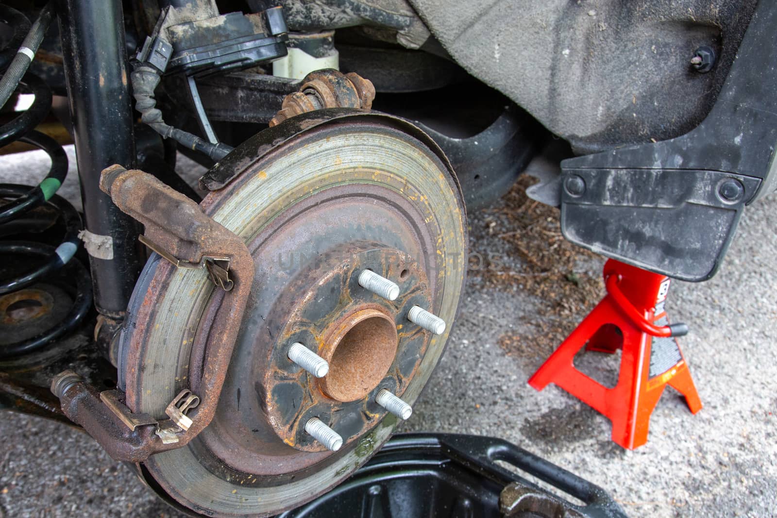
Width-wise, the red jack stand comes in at 19.0 centimetres.
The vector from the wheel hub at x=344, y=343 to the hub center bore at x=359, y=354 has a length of 1.4 centimetres.
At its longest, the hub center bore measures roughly 7.1 centimetres.
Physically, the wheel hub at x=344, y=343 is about 15.0 centimetres in length.
